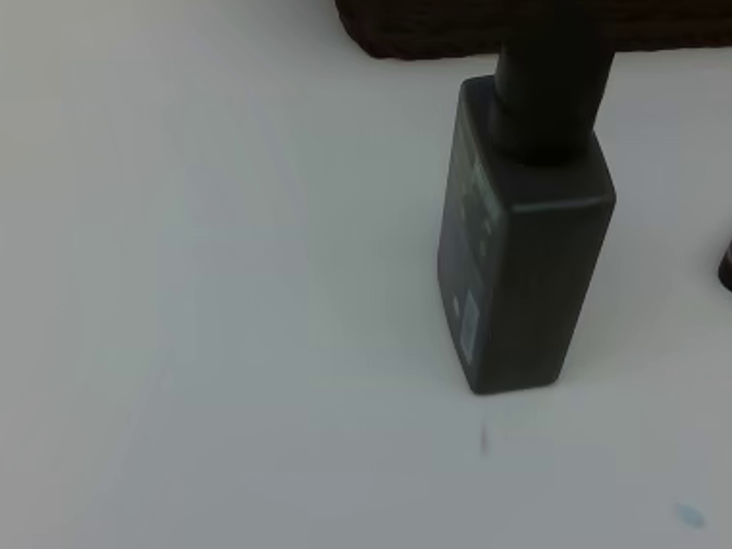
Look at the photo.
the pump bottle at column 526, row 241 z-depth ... 34.7 centimeters
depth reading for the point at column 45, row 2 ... 53.5 centimeters
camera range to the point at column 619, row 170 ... 48.9 centimeters
